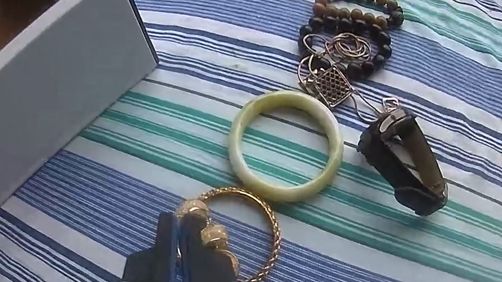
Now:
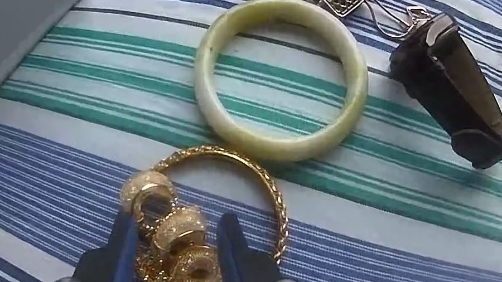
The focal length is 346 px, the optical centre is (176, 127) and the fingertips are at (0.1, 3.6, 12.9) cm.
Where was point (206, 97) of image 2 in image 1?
[235, 156]
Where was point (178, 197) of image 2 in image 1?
[211, 219]
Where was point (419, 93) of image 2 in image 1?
[376, 161]
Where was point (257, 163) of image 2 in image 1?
[264, 200]
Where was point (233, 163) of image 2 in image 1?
[249, 200]
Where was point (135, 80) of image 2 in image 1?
[187, 139]
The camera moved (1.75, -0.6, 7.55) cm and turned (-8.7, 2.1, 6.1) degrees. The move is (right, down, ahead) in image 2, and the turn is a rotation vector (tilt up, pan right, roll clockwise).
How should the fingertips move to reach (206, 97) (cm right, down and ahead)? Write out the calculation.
In image 1: (235, 156)
Lens distortion: too large to triangulate
Depth by eye: about 14.3 cm
Right of the camera = (x - centre x) * depth / focal length = (206 - 176) * 14.3 / 346 = 1.2 cm
Down from the camera = (y - centre y) * depth / focal length = (97 - 127) * 14.3 / 346 = -1.2 cm
Offset = (right, down, depth) - fingertips = (1.2, -1.2, 14.3) - (0.1, 3.6, 12.9) = (1.1, -4.8, 1.4) cm
Is that point where the fingertips would close? no
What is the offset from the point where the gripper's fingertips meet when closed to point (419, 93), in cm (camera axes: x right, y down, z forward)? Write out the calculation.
In image 1: (376, 161)
Lens distortion: too large to triangulate
Depth by eye: about 11.4 cm
Right of the camera: about 9.9 cm
Down from the camera: about -1.4 cm
Offset = (right, down, depth) - fingertips = (9.9, -1.4, 11.4) - (0.1, 3.6, 12.9) = (9.8, -5.0, -1.5) cm
Is that point where the fingertips would close? no
